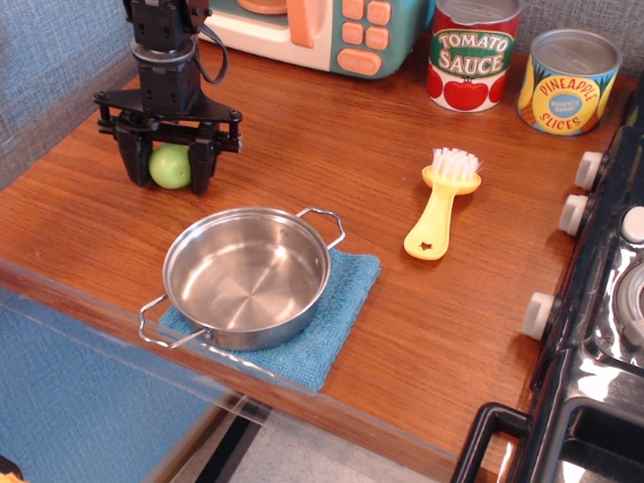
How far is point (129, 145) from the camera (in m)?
0.480
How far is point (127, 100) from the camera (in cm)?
47.2
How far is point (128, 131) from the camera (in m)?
0.474
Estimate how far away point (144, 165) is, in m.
0.507
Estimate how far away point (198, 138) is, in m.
0.475
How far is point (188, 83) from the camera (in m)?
0.463
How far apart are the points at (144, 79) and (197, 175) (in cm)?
7.8
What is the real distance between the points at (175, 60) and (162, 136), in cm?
6.9
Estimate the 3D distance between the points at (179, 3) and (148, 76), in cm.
5.3
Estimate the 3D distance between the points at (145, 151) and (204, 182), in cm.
5.2
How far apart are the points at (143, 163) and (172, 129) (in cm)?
4.1
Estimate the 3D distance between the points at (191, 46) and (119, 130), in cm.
8.1
